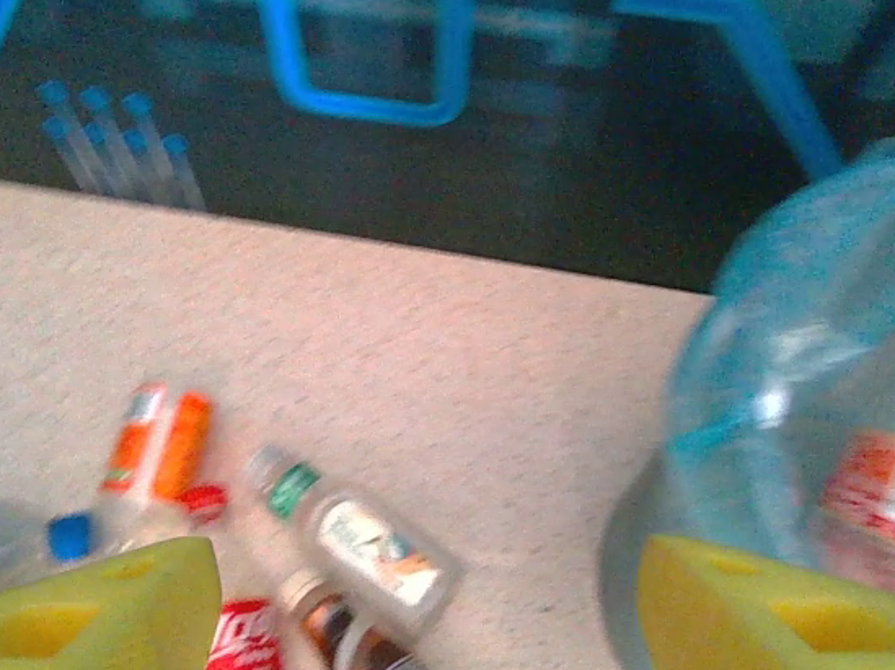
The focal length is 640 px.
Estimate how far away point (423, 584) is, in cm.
38.3
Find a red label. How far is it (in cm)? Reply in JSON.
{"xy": [246, 649], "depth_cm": 36.7}
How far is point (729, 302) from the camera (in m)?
0.22
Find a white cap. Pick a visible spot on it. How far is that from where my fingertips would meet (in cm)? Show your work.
Where the fingertips would meet: pixel (427, 567), depth ≈ 9.3 cm
White cap: pixel (305, 581), depth ≈ 41.3 cm
Forward = object depth - fingertip depth = 41.3 - 9.3 = 32.0 cm
Right of the fingertips ≈ -7.4 cm
Down from the fingertips ≈ 12.8 cm
Distance = √(forward² + right² + down²) = √(32.0² + (-7.4)² + 12.8²) = 35.3 cm
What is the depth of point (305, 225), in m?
0.59
